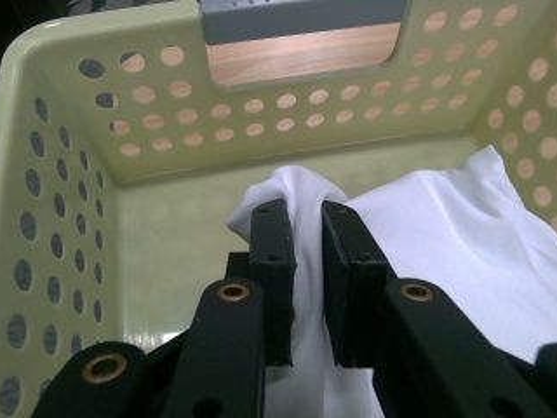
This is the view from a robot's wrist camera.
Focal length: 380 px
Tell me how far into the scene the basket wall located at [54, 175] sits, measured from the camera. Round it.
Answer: 0.13 m
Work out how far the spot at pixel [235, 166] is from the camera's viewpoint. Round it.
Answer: 0.20 m
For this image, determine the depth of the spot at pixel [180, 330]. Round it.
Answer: 0.16 m
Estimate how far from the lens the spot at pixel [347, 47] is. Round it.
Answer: 0.24 m
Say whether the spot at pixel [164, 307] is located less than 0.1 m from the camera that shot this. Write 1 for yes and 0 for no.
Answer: 0
